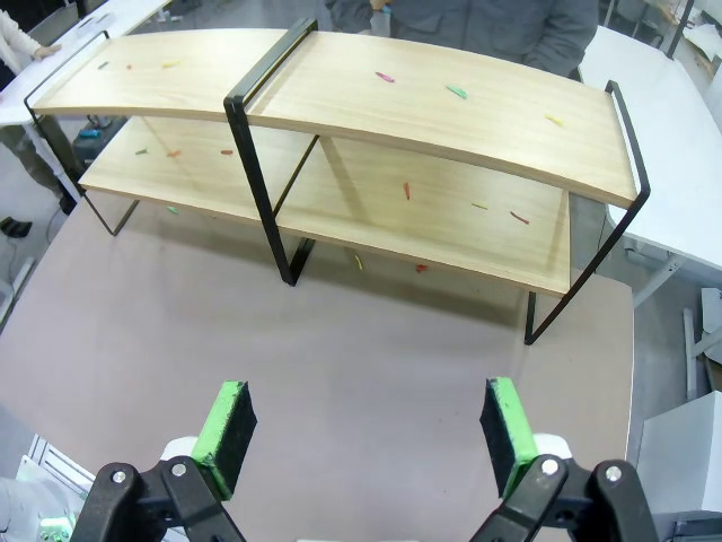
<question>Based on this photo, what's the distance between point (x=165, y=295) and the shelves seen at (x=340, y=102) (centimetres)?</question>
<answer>47.5 centimeters</answer>
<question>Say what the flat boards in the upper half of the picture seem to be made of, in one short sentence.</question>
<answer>They seem to be made of light-coloured wood or a wood-effect board.</answer>
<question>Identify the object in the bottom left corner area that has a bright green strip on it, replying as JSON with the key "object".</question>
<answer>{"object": "robot gripper"}</answer>
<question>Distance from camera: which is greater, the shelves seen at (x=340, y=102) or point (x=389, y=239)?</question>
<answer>point (x=389, y=239)</answer>
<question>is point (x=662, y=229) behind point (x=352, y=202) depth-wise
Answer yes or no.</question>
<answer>yes</answer>
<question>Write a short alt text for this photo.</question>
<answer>Two robot gripper arms face a two-tier shelf unit scattered with small colourful scraps on a table.</answer>
